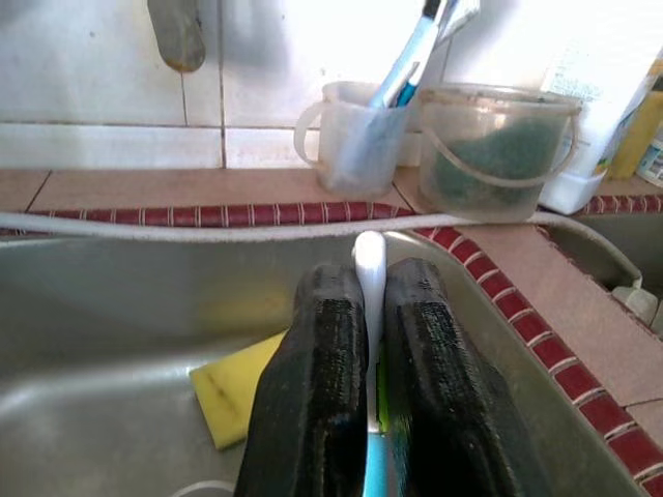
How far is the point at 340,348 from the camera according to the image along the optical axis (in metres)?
0.07

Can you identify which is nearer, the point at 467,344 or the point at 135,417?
the point at 467,344

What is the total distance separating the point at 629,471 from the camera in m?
0.19

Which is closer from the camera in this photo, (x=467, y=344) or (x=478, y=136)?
(x=467, y=344)

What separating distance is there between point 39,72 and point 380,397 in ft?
1.10

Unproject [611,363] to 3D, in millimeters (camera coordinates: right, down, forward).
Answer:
(159, 67, 234)

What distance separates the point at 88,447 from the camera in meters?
0.32

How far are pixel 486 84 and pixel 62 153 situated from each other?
1.221 ft

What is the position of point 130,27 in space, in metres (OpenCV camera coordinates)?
(-0.142, -0.154, 0.291)

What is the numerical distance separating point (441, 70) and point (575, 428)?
0.30 metres

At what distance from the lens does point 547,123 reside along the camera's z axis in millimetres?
306

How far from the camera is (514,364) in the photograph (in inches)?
10.16

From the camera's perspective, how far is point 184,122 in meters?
0.34

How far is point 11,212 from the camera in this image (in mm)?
282

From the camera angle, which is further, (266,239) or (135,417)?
(135,417)

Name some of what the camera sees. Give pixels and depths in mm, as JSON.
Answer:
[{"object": "lidded tub", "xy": [496, 150], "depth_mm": 298}, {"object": "toothbrush cup", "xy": [353, 139], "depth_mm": 319}]

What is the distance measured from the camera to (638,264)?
470mm

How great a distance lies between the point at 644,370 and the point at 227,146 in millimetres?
335
